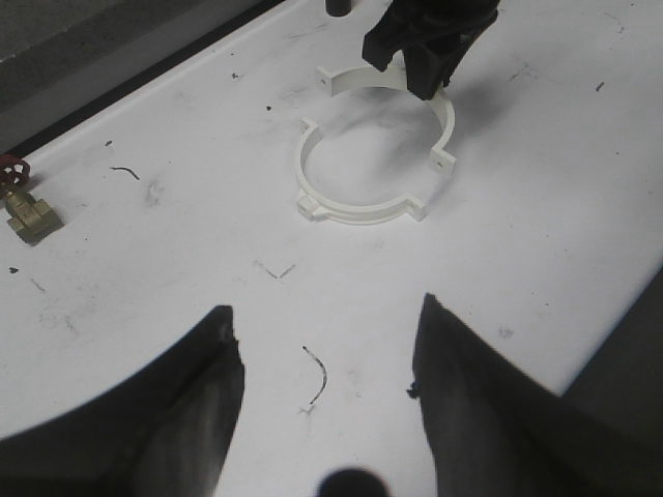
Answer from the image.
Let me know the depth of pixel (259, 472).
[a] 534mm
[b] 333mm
[b] 333mm
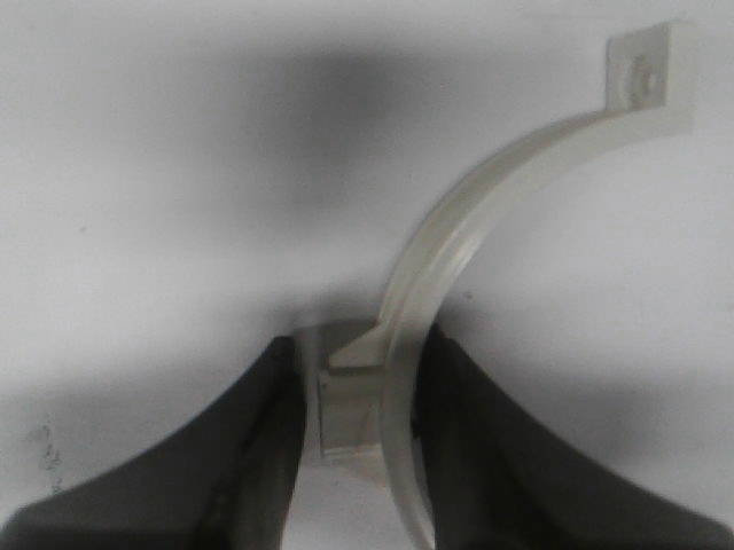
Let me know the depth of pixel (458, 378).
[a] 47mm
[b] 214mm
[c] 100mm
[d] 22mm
[c] 100mm
